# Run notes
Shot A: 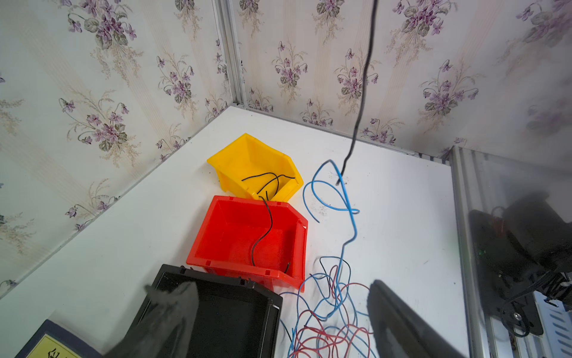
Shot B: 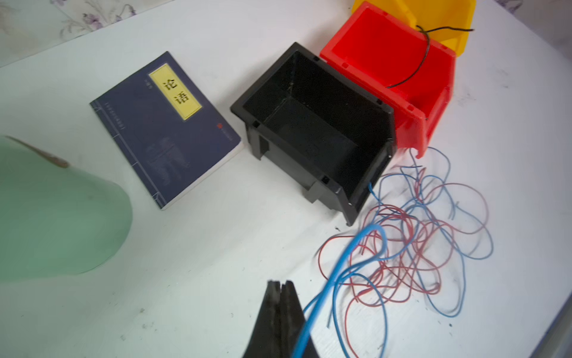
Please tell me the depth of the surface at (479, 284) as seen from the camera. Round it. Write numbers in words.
Twenty-five centimetres
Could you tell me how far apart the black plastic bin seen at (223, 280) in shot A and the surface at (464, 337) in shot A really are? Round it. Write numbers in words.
Thirty-six centimetres
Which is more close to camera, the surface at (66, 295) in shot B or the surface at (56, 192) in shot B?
The surface at (56, 192) in shot B
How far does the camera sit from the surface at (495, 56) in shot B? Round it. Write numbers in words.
Thirty-eight centimetres
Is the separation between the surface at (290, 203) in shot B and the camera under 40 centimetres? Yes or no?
Yes
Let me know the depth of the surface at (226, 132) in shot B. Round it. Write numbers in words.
Twenty-seven centimetres
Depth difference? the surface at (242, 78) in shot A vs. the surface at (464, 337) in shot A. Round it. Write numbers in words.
Forty-six centimetres
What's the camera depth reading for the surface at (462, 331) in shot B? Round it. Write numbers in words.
Twenty-four centimetres
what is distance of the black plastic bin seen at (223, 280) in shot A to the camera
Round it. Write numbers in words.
Twenty-eight centimetres
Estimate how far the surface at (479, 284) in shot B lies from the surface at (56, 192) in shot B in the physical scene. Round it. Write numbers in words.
Forty-five centimetres
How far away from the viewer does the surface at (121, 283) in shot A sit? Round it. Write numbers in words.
Thirty-five centimetres
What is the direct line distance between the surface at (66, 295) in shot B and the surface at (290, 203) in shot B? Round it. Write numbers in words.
Twenty-six centimetres
